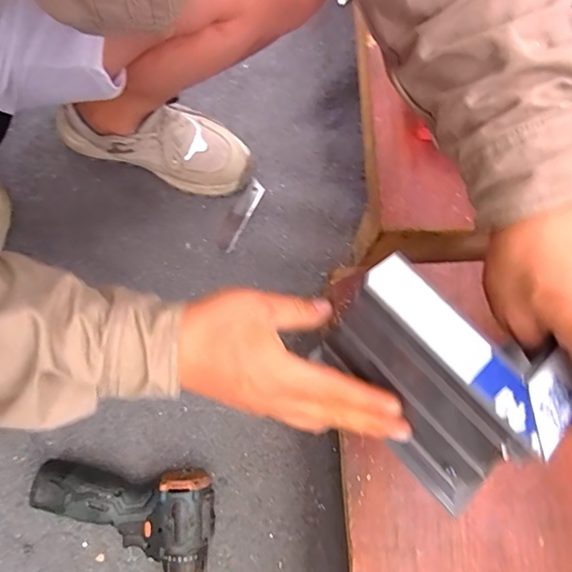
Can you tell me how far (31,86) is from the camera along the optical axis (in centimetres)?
43.7

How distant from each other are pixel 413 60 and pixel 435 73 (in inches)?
0.78

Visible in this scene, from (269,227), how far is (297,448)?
11.31 inches

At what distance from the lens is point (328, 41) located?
71.2cm

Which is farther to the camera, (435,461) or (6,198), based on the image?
(6,198)

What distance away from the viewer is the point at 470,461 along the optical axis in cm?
28.4

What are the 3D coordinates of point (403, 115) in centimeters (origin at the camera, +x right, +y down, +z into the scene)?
(12.6, -18.3, 51.0)

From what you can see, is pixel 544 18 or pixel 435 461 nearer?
pixel 544 18

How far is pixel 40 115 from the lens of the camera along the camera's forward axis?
0.67 m

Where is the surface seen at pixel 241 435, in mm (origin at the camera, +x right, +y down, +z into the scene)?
(-54, 182, 577)

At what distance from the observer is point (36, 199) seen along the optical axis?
65.3 centimetres

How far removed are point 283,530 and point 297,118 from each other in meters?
0.55

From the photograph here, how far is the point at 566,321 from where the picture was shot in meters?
0.24

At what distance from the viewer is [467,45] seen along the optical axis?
261 mm

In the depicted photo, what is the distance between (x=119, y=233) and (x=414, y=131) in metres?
0.39

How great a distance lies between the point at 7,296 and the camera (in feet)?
0.94

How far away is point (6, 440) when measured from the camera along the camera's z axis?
0.57 meters

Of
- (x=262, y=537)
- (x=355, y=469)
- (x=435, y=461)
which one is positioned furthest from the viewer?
(x=262, y=537)

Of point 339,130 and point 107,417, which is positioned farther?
point 339,130

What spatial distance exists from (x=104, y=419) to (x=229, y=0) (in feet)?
1.56

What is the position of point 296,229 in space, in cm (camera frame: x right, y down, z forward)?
(1.4, -7.7, 64.5)

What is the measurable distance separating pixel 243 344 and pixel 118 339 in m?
0.08

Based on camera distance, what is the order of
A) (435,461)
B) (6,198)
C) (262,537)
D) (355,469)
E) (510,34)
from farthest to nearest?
(6,198) > (262,537) > (355,469) > (435,461) > (510,34)
